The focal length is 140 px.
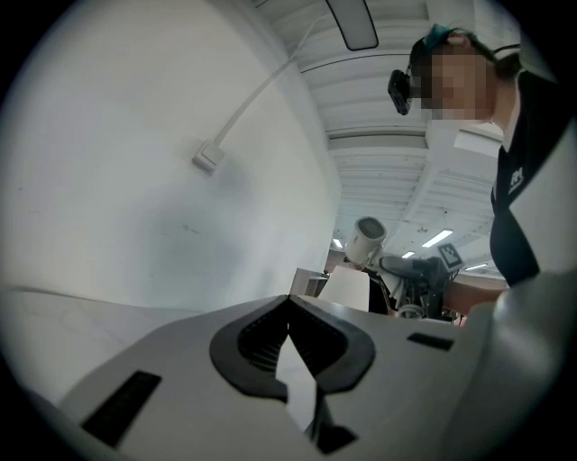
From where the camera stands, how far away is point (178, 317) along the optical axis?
1.159 ft

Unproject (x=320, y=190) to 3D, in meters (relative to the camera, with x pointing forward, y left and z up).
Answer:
(1.435, -0.352, 0.431)

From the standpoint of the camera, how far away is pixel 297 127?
912mm

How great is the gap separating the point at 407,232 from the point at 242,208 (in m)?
3.722

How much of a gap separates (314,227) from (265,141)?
0.962 m

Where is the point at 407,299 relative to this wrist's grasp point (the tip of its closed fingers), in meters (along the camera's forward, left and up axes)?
(0.072, -0.207, -0.072)

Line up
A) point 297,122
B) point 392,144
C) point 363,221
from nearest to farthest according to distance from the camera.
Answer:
point 363,221
point 297,122
point 392,144

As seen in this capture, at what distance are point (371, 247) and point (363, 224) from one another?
0.051 m

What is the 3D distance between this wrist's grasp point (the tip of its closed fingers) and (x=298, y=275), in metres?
1.110

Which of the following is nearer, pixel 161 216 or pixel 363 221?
pixel 363 221

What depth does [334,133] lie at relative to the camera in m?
1.410

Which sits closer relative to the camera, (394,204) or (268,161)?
(268,161)

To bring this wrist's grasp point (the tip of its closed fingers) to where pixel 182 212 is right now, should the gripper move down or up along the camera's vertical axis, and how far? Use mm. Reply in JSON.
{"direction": "up", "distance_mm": 111}

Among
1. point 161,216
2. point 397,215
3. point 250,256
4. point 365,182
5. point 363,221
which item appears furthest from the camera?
point 397,215

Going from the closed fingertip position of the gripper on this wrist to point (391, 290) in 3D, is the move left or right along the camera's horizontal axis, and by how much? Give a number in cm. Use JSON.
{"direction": "right", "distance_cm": 18.8}

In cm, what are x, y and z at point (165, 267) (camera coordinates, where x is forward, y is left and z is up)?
(36.0, 41.5, -12.9)

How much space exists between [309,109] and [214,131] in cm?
107.4

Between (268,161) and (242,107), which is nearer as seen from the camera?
(242,107)

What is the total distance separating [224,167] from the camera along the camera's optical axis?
504 millimetres

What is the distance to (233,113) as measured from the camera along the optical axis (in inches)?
18.72

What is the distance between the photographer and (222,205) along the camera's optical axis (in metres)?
0.530

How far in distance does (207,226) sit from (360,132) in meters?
1.780

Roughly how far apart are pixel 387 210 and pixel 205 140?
315.9 centimetres

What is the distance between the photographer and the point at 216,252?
53.5 cm

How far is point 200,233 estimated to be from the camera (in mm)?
466

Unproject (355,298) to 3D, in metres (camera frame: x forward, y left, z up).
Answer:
(0.434, -0.244, -0.250)

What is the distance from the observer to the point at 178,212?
386 mm
